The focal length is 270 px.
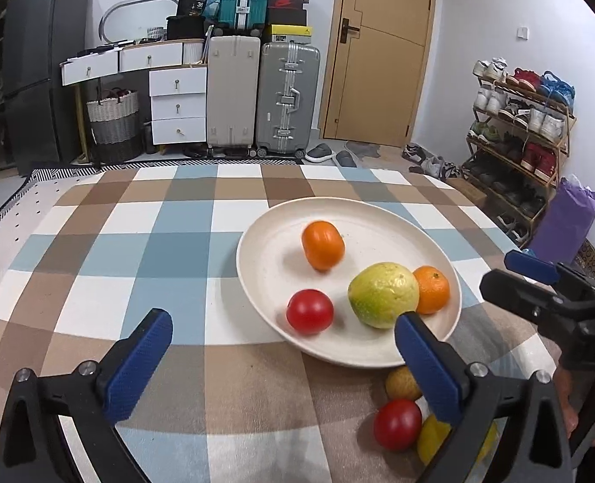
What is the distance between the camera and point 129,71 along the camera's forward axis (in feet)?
3.87

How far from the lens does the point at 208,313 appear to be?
0.19 meters

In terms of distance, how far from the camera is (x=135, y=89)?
152.0 cm

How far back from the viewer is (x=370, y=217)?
11.64 inches

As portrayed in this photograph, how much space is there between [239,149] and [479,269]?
1.71 meters

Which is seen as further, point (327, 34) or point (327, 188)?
point (327, 34)

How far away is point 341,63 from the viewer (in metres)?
2.01

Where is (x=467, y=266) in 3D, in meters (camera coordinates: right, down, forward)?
(0.206, 0.031, 0.277)

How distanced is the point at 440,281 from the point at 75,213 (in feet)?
1.35

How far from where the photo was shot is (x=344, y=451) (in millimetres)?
120

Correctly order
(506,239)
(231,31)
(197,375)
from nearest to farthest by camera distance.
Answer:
(197,375)
(506,239)
(231,31)

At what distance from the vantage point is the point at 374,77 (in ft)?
7.04

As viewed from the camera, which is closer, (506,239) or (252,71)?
(506,239)

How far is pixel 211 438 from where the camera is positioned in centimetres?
11.7

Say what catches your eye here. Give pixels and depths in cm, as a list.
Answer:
- cream plate (264,283): 21.4 cm
- red tomato (310,311): 16.9 cm
- counter (169,239): 24.7 cm
- yellow-green guava (382,294): 16.6 cm
- orange fruit (323,244): 22.0 cm
- mandarin (432,289): 19.0 cm

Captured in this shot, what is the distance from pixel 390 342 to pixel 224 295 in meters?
0.14

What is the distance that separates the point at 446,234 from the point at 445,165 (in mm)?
1957

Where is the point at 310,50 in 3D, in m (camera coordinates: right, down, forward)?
(0.101, -1.194, 1.365)
